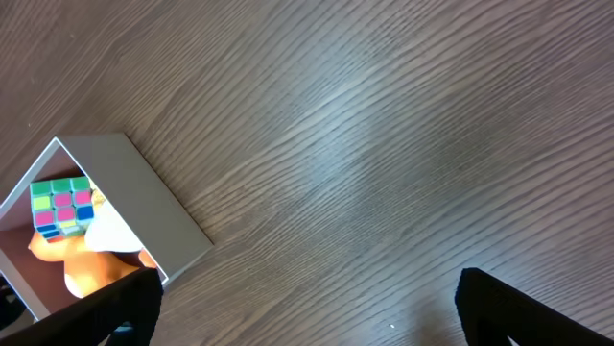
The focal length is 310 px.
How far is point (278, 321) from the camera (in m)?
0.396
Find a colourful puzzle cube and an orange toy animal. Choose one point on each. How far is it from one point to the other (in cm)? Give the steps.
Colourful puzzle cube: at (62, 210), depth ≈ 36.5 cm
Orange toy animal: at (94, 269), depth ≈ 37.2 cm
Difference in the image plane ≈ 8.0 cm
Depth difference = 37.2 − 36.5 = 0.7 cm
Total distance = √(difference in the image plane² + depth difference²) = √(8.0² + 0.7²) = 8.0 cm
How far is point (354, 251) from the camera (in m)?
0.357
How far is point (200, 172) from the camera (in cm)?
38.9
